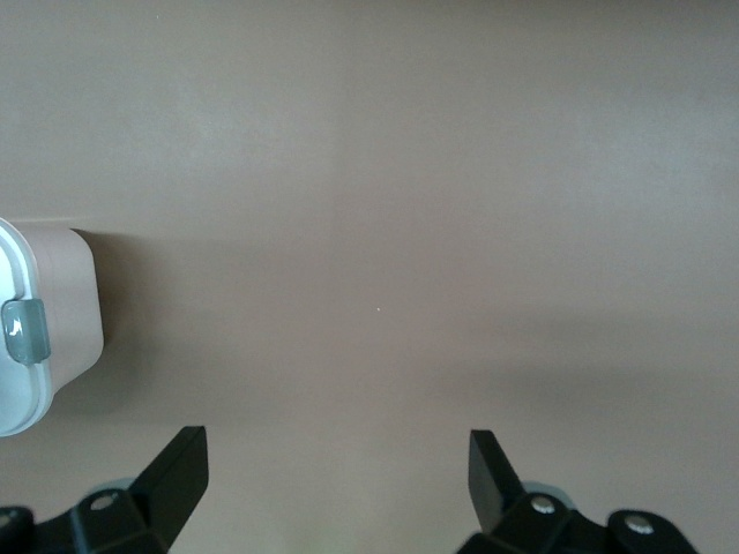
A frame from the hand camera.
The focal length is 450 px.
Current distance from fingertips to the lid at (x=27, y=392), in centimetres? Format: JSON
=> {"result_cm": 44.6}
